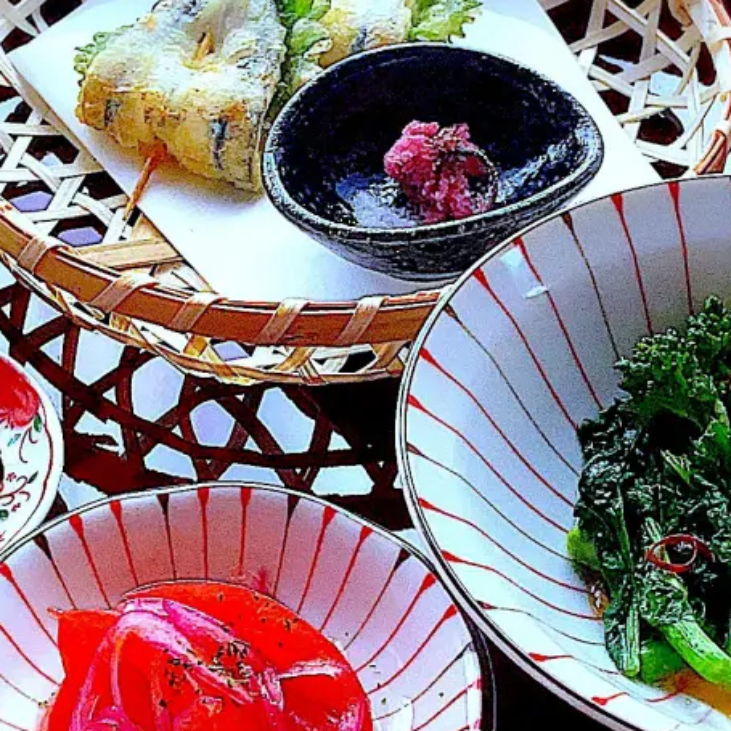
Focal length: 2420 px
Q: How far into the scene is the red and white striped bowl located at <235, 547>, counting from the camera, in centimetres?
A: approximately 49.5 centimetres
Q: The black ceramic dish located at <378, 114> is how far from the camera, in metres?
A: approximately 0.568 metres
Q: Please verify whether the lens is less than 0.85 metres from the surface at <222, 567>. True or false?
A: true
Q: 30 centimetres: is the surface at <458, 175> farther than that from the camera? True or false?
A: true
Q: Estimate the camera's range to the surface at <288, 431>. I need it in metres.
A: approximately 0.529 metres
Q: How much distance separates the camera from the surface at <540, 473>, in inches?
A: approximately 19.7 inches
